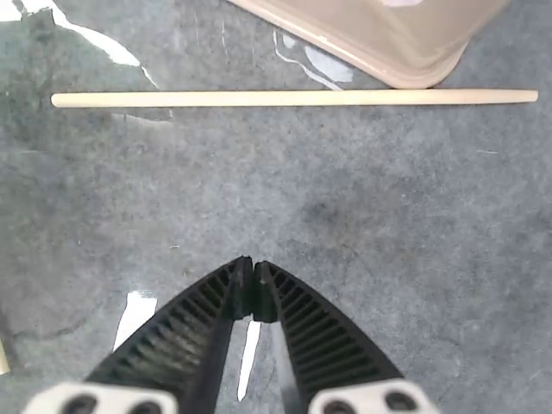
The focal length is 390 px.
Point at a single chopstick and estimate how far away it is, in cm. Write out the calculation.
Pixel: (293, 98)
Endpoints: (51, 100), (537, 96)
Size in pixels = √((537 - 51)² + (100 - 96)²) = 486 px
Real size ≈ 19.9 cm
Distance = focal length × real size / size in pixels = 390 × 19.9 / 486 = 16.0 cm
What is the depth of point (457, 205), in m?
0.15
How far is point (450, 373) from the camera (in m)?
0.16
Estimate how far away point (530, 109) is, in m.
0.15
